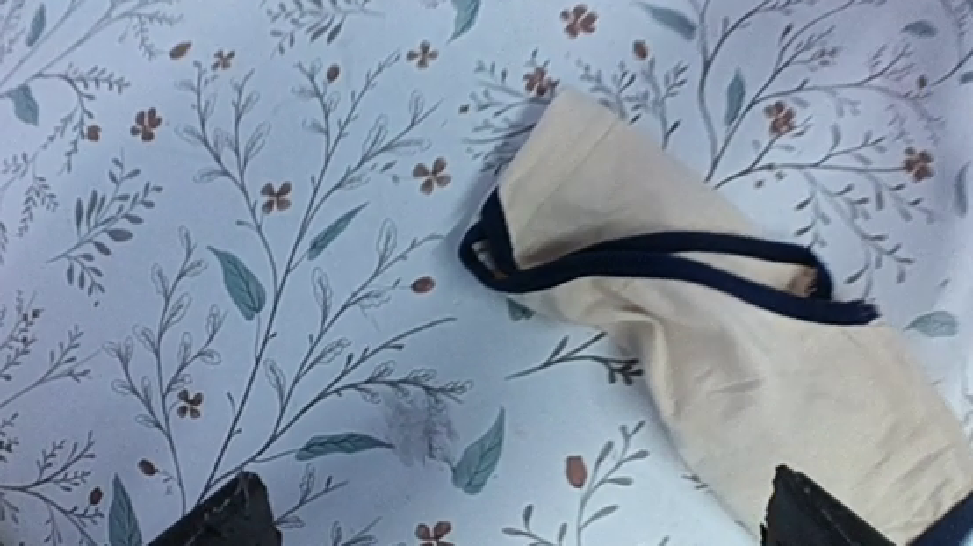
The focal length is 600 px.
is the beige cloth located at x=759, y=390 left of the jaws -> no
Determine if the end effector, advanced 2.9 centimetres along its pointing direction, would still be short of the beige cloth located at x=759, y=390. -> yes
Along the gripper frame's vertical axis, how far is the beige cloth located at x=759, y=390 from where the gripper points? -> down 3.6 centimetres
